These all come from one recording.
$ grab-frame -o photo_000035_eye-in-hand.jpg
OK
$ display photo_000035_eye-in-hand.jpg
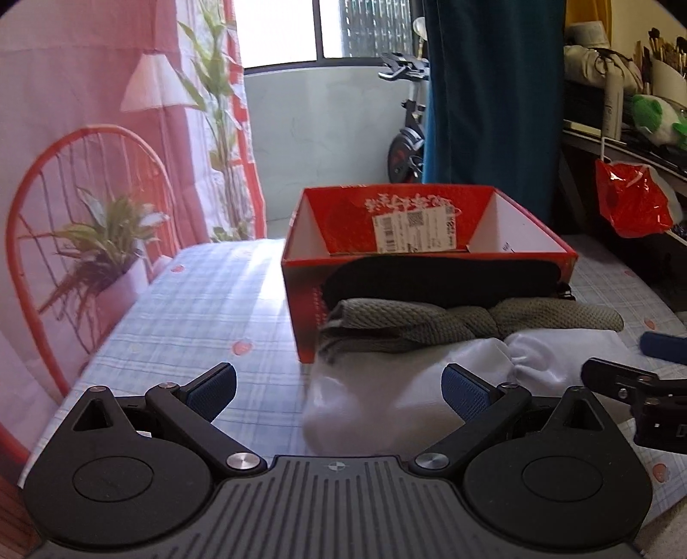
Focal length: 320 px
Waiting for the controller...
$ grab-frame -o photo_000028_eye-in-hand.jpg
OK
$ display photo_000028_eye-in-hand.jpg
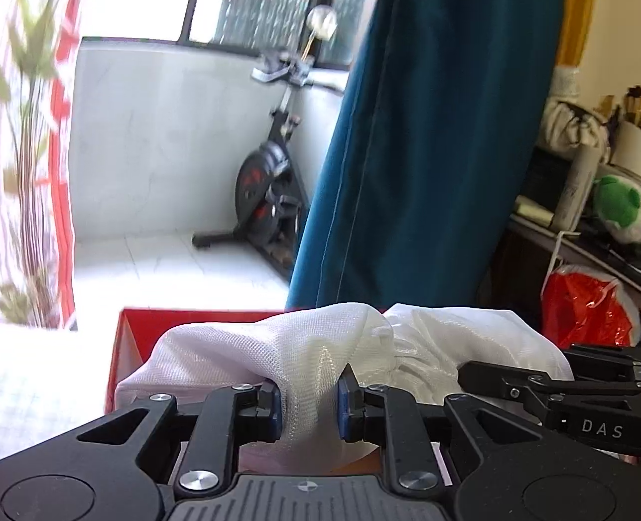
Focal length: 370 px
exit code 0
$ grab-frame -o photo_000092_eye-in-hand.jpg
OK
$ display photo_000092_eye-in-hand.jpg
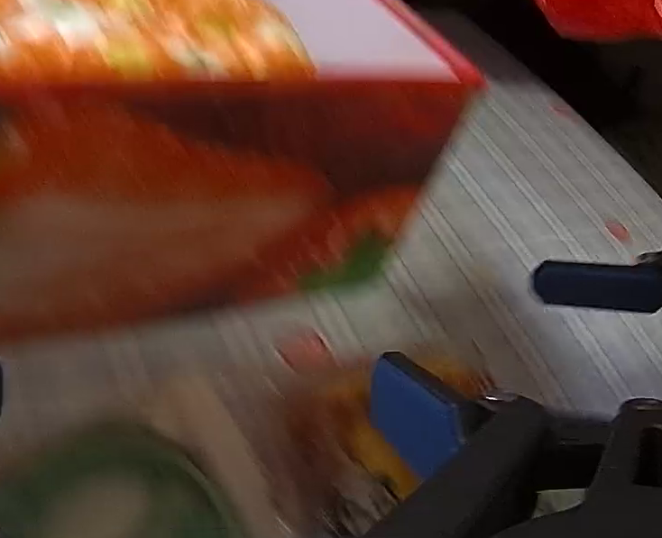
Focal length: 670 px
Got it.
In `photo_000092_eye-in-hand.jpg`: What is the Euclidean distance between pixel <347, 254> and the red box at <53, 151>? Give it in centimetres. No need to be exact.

I get 16cm.

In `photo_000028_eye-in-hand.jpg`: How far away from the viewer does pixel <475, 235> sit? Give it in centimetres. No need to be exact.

The camera is 51cm from pixel <475, 235>.

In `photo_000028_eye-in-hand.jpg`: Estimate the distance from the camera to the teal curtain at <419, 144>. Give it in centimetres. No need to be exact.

45cm or so.

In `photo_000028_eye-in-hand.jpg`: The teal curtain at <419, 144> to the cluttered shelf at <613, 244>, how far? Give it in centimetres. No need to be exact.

Roughly 40cm in a straight line.

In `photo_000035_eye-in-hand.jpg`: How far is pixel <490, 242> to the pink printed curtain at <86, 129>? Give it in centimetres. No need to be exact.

About 64cm.

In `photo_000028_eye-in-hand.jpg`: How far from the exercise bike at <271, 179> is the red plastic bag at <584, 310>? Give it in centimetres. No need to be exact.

About 137cm, straight-line.

